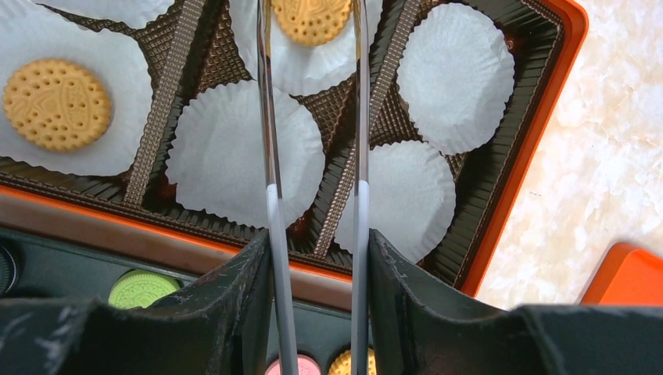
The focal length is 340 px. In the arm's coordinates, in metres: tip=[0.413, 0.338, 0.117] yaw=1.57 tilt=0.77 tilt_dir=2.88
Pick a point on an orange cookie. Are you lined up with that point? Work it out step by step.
Orange cookie: pixel (56, 101)
Spot straight below the gripper: (296, 205)
Error right in the picture ~ -0.131 m
Error up in the picture ~ 0.063 m
Picture right, in the arm's axes = (cos(yaw), sin(yaw)) = (cos(1.57), sin(1.57)) = (0.001, 1.000)
Picture up, in the arm's axes = (-sin(yaw), cos(yaw)) = (-1.000, 0.001)
Move = error right * picture right + error up * picture up = -0.131 * (0.001, 1.000) + 0.063 * (-1.000, 0.001) = (-0.063, -0.131) m
Target = tip + move = (0.413, 0.338) + (-0.063, -0.131) = (0.350, 0.207) m
Distance to move = sqrt((-0.063)**2 + (-0.131)**2) = 0.145 m
Lined up (within 0.02 m)? 0.145 >= 0.02, so no
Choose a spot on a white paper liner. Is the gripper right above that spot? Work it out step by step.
White paper liner: pixel (40, 35)
Spot straight below the gripper: (296, 205)
Error right in the picture ~ -0.136 m
Error up in the picture ~ 0.097 m
Picture right, in the arm's axes = (cos(yaw), sin(yaw)) = (cos(1.57), sin(1.57)) = (0.001, 1.000)
Picture up, in the arm's axes = (-sin(yaw), cos(yaw)) = (-1.000, 0.001)
Move = error right * picture right + error up * picture up = -0.136 * (0.001, 1.000) + 0.097 * (-1.000, 0.001) = (-0.097, -0.136) m
Target = tip + move = (0.413, 0.338) + (-0.097, -0.136) = (0.316, 0.202) m
Distance to move = sqrt((-0.097)**2 + (-0.136)**2) = 0.167 m
Lined up (within 0.02 m)? 0.167 >= 0.02, so no
